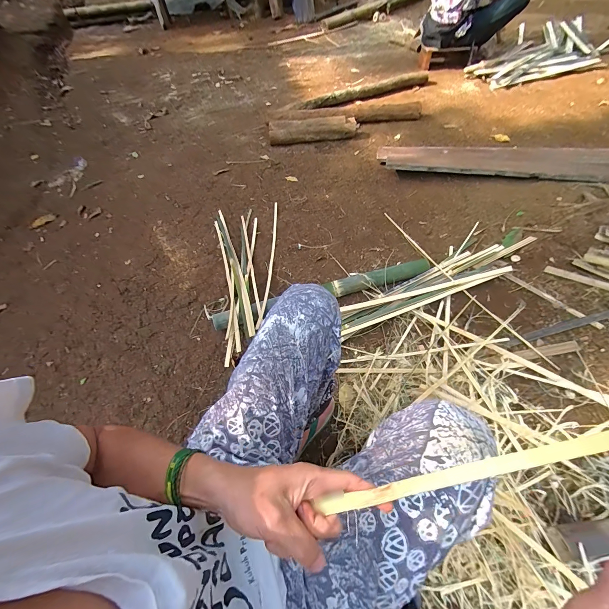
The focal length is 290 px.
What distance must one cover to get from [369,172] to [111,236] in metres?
1.304

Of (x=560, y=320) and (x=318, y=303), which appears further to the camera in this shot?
(x=560, y=320)

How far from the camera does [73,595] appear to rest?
0.174m

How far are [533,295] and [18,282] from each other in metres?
2.011

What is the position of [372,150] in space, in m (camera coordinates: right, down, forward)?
(0.369, -0.844, 1.573)

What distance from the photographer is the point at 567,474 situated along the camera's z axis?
66.9 cm

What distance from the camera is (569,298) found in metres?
0.873

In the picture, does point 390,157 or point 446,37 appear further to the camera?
point 446,37

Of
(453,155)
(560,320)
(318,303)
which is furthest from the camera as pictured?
(453,155)

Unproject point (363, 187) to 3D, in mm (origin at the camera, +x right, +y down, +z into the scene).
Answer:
(279, -554, 1362)

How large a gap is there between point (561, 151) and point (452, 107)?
0.781 m

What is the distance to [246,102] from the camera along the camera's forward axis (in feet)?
6.820

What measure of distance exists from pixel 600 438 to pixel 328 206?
1.201 meters

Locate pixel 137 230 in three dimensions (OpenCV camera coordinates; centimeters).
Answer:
(-79.3, -35.1, 136.4)

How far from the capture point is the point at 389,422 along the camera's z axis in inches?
16.52

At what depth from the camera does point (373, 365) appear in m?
0.849

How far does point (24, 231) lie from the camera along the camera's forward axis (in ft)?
4.887

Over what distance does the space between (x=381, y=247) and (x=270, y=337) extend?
0.812 metres

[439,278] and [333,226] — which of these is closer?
[439,278]

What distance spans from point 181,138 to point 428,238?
168.9 centimetres

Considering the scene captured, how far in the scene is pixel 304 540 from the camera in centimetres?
24.8

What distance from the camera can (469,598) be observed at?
0.573 metres

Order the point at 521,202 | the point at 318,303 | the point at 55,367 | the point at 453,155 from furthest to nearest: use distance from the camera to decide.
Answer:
the point at 453,155, the point at 521,202, the point at 55,367, the point at 318,303
